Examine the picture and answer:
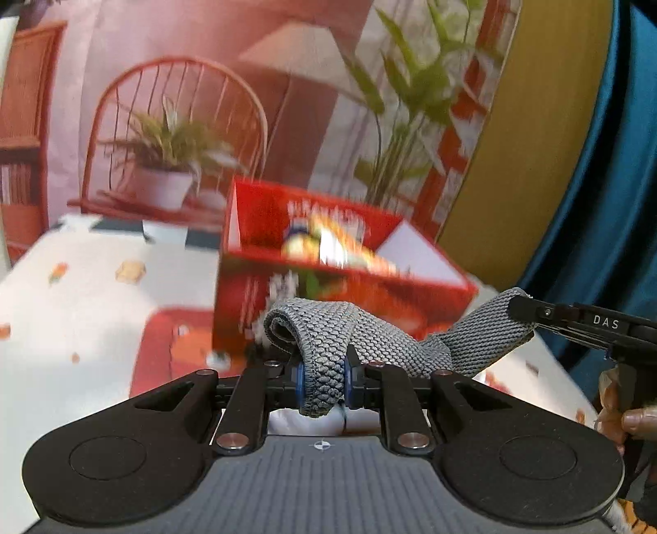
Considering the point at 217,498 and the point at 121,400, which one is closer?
the point at 217,498

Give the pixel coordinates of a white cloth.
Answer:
(304, 423)

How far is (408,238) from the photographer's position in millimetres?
506

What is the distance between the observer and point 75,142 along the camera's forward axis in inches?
18.41

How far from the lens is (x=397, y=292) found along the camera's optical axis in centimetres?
32.0

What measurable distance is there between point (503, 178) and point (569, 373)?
1.724 feet

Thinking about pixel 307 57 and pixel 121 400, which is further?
pixel 307 57

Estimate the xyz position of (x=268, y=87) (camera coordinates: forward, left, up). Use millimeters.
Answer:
(533, 111, 388)

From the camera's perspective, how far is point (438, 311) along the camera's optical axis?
0.354 meters

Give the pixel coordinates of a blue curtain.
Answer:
[608,185]

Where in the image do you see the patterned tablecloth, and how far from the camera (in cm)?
(82, 308), 28.8 cm

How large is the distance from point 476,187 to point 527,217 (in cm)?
17.2

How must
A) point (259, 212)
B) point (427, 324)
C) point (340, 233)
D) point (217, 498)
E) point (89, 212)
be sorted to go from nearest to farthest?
point (217, 498) → point (427, 324) → point (340, 233) → point (259, 212) → point (89, 212)

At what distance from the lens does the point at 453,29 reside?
0.501 metres

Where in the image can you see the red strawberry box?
[341,296]

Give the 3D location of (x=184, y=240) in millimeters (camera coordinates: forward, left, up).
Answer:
(499, 243, 66)

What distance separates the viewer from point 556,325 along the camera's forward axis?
0.526ft

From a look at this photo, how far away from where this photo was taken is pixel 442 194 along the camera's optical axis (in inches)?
29.84

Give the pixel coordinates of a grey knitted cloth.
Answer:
(370, 337)

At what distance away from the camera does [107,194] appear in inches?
22.18

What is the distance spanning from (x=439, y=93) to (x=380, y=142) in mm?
200

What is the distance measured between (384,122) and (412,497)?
0.713 m
